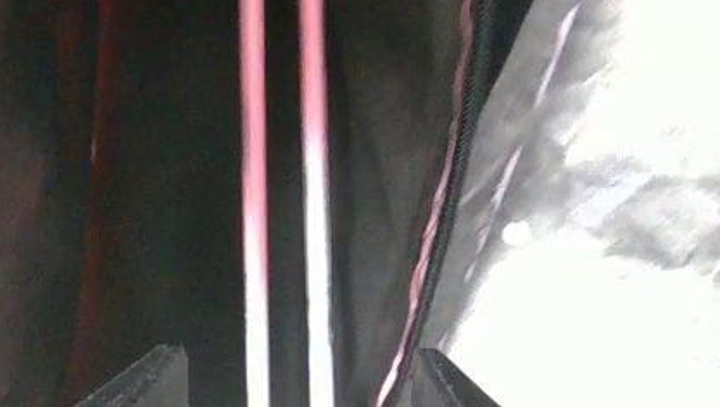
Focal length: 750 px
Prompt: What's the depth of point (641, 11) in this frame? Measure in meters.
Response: Its depth is about 0.19 m.

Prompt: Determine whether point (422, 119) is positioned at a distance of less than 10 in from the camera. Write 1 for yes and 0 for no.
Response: 1

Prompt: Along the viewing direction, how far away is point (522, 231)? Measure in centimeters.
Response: About 21 cm from the camera.

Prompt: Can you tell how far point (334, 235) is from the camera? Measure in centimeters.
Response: That's 23 cm.

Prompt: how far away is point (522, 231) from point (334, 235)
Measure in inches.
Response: That's roughly 2 in.

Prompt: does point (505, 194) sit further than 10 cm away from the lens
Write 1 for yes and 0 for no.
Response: 1

